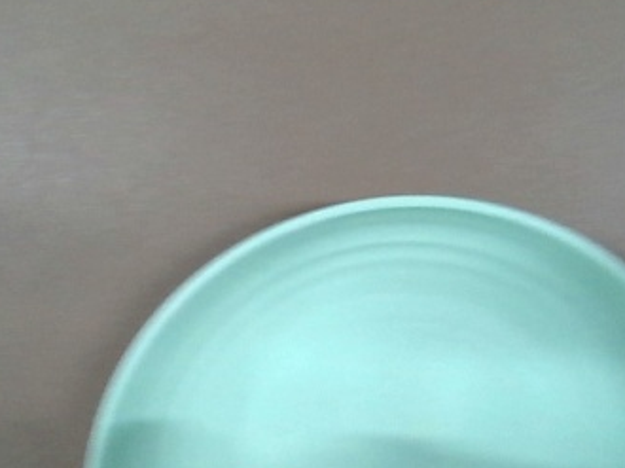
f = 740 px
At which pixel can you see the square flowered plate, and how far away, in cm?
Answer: no square flowered plate in view
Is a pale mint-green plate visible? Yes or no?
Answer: yes
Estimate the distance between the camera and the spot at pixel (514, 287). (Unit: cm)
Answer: 22.8
